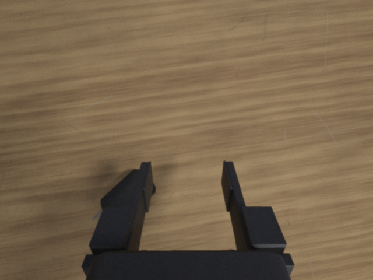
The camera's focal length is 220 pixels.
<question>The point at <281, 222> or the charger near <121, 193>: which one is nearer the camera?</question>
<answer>The charger near <121, 193> is in front.</answer>
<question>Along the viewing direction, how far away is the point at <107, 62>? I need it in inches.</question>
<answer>Around 8.3 inches.</answer>
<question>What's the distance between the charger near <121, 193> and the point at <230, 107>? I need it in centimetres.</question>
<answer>Around 13.5 centimetres, point to point.</answer>
